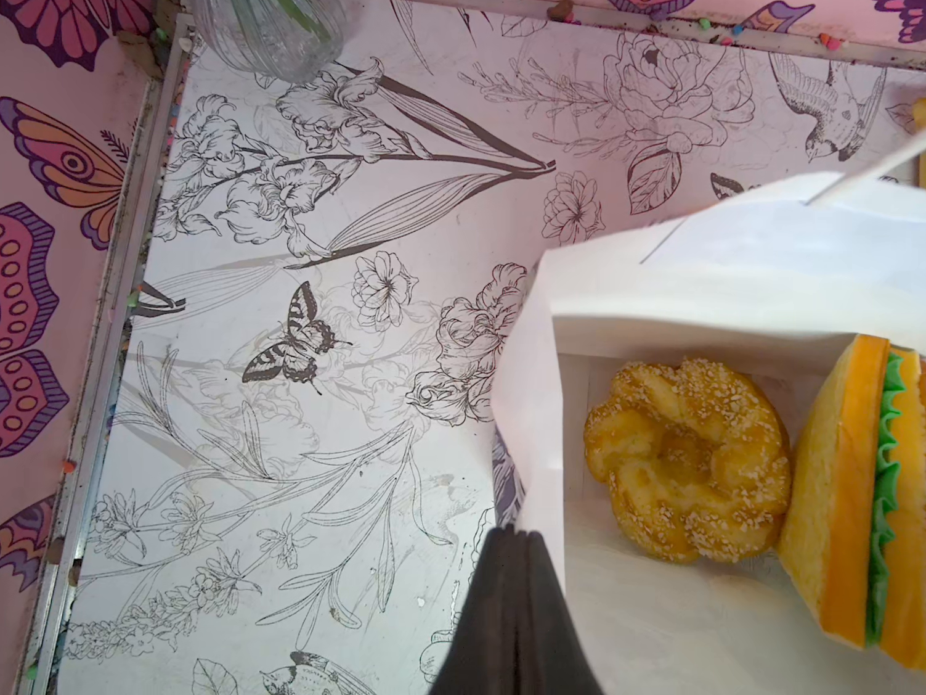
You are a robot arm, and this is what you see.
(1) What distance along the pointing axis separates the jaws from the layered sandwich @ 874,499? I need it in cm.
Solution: About 6.4 cm
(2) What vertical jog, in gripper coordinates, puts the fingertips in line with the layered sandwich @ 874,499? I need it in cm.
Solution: Down 5.8 cm
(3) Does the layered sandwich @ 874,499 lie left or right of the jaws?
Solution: Right
